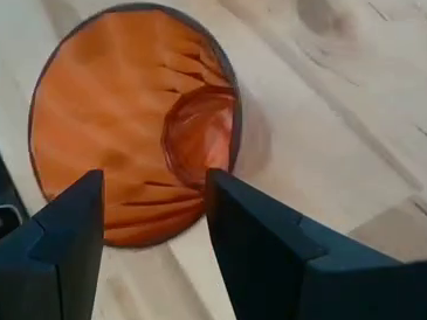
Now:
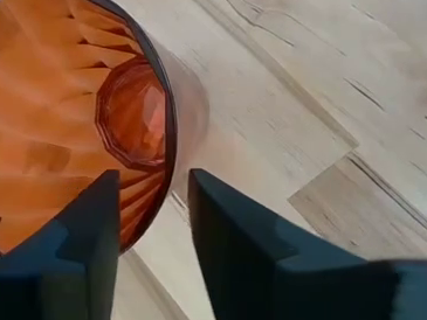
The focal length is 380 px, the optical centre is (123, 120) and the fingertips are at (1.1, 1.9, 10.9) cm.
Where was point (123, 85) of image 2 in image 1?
[189, 113]
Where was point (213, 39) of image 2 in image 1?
[278, 75]
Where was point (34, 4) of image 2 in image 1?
[129, 24]
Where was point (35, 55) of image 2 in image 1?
[121, 70]
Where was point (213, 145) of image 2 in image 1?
[271, 174]
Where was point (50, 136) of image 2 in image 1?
[123, 146]
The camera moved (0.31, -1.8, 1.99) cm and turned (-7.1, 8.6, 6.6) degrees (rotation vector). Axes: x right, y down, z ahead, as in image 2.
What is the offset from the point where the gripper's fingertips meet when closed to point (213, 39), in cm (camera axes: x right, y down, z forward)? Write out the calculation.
Same point in image 1: (278, 75)
Lens distortion: small
With the camera's turn undone = (278, 75) rotated by (7.1, -8.6, -6.6) degrees = (209, 16)
Shift in y = 16 - 39 = -23 px
Pixels from centre = 16 - 120 = -104 px
Depth = (focal length * move down - pixels from centre * move ahead) / shift = (380 * (-1.8) - (-104) * 1.99) / (-23) = (-684 - (-206.96)) / (-23) = -477.04 / (-23) = 20.7 cm
Right of the camera = (x - centre x) * depth / focal length = (213 - 123) * 20.7 / 380 = 4.9 cm
Down from the camera = (y - centre y) * depth / focal length = (39 - 120) * 20.7 / 380 = -4.4 cm
Offset = (right, down, depth) - fingertips = (4.9, -4.4, 20.7) - (1.1, 1.9, 10.9) = (3.8, -6.3, 9.8) cm
Between the fingers? no
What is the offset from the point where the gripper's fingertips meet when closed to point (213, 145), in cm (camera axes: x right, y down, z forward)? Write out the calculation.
Same point in image 1: (271, 174)
Lens distortion: small
With the camera's turn undone = (271, 174) rotated by (7.1, -8.6, -6.6) degrees = (210, 112)
Shift in y = 112 - 145 = -33 px
Pixels from centre = 112 - 120 = -8 px
Depth = (focal length * move down - pixels from centre * move ahead) / shift = (380 * (-1.8) - (-8) * 1.99) / (-33) = (-684 - (-15.92)) / (-33) = -668.08 / (-33) = 20.2 cm
Right of the camera = (x - centre x) * depth / focal length = (213 - 123) * 20.2 / 380 = 4.8 cm
Down from the camera = (y - centre y) * depth / focal length = (145 - 120) * 20.2 / 380 = 1.3 cm
Offset = (right, down, depth) - fingertips = (4.8, 1.3, 20.2) - (1.1, 1.9, 10.9) = (3.7, -0.6, 9.3) cm
Between the fingers? no
